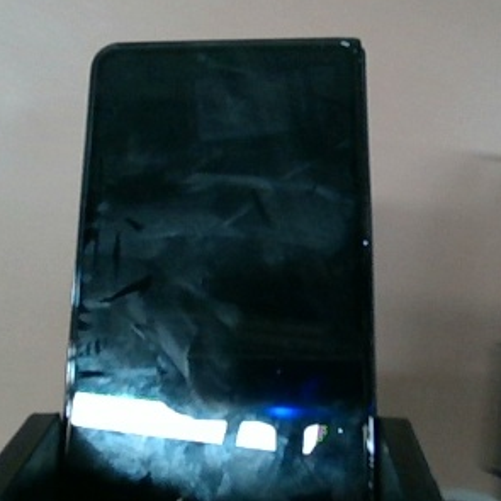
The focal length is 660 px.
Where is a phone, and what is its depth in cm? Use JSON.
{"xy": [219, 489], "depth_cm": 14.6}
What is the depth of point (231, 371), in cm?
15.2
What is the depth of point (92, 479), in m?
0.148
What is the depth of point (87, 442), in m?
0.150
